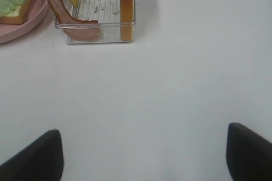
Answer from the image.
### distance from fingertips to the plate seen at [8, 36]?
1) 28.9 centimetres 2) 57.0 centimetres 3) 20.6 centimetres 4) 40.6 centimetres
4)

